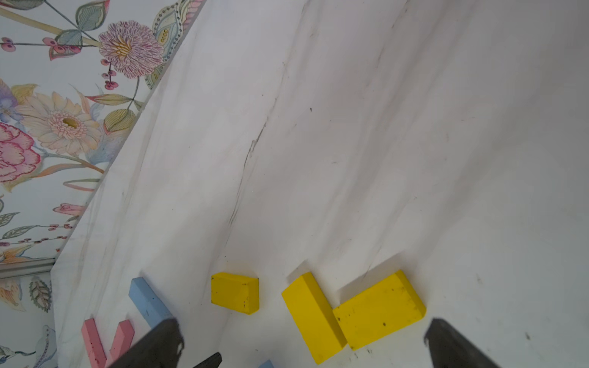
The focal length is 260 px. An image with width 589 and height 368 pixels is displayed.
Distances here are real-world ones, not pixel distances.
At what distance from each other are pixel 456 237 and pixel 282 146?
0.551 ft

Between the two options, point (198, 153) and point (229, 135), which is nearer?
point (229, 135)

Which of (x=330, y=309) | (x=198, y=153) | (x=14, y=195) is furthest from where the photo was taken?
(x=14, y=195)

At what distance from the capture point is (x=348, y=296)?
207 millimetres

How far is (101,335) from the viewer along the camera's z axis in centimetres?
49.8

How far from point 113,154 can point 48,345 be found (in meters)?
0.555

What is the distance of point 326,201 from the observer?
0.226 m

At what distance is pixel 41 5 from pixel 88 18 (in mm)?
48

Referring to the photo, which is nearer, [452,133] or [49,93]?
[452,133]

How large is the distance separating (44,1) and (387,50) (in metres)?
0.438

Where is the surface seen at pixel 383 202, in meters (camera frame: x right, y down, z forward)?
(0.070, 0.014, 0.197)

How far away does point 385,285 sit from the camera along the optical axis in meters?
0.176

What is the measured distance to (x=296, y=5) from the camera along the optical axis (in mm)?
266

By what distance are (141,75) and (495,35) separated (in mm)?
507

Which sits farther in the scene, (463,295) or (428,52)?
(428,52)

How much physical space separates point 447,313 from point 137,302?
1.362ft

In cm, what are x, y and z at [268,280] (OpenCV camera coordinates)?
(-2.6, 9.2, 26.0)

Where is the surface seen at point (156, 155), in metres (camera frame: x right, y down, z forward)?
(-0.220, -0.041, 0.415)

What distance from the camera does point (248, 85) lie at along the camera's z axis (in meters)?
0.300

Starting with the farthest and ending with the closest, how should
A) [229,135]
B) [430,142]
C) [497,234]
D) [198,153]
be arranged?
[198,153] > [229,135] > [430,142] > [497,234]

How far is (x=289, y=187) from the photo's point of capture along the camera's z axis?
0.829ft

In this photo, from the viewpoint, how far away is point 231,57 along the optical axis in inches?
12.64

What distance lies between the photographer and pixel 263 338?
0.847 ft
